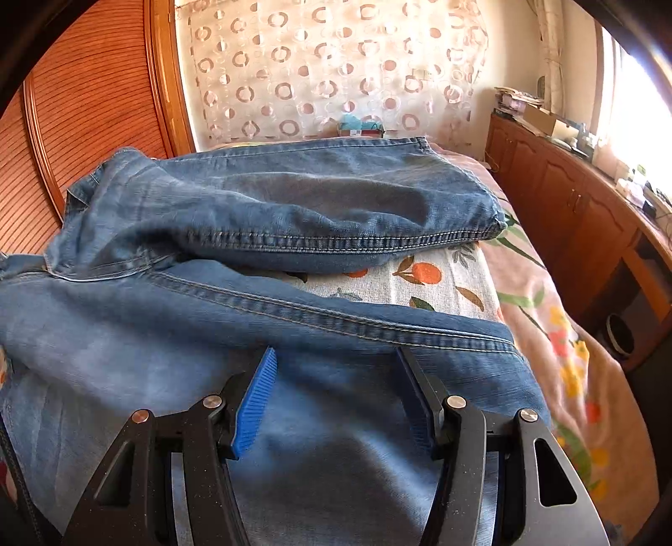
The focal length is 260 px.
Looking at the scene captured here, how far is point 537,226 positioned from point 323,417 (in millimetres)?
1591

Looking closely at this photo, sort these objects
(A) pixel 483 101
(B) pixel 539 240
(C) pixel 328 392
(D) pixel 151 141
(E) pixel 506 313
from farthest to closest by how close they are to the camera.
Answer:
(A) pixel 483 101 → (B) pixel 539 240 → (D) pixel 151 141 → (E) pixel 506 313 → (C) pixel 328 392

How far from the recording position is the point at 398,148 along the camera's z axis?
0.879 feet

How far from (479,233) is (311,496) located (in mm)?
202

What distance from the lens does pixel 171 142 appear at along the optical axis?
3.258 ft

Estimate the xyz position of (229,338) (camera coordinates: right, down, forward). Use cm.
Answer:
(-5.1, 2.6, 11.8)

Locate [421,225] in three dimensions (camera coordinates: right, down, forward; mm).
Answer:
(59, -41, 163)

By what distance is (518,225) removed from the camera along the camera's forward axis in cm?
65.7

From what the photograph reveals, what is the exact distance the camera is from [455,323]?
0.389 ft

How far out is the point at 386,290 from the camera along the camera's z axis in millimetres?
167

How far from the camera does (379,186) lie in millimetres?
181

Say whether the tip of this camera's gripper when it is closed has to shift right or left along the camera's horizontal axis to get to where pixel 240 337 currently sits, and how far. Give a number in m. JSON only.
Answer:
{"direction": "left", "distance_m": 0.046}

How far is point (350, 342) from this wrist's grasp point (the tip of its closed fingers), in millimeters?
19

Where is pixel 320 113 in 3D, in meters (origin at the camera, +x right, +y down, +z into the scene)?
(-0.100, -1.301, 1.634)

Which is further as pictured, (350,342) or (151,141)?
(151,141)

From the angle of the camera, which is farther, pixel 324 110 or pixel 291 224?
pixel 324 110

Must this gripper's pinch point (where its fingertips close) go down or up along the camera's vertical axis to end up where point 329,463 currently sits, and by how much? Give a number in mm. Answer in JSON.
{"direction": "down", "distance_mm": 36}

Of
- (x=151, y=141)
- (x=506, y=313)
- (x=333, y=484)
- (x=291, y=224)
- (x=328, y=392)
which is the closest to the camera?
(x=333, y=484)

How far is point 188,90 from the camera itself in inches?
56.39

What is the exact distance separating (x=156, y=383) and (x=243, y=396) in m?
0.071

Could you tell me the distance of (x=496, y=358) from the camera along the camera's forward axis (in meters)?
0.103

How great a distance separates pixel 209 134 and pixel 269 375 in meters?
2.380

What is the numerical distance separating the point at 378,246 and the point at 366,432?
0.108 metres

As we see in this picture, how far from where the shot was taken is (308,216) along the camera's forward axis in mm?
152

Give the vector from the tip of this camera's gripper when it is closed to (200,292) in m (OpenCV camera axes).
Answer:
(-0.075, -0.033, 0.001)

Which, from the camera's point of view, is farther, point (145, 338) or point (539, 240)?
point (539, 240)

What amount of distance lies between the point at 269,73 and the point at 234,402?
213.9 cm
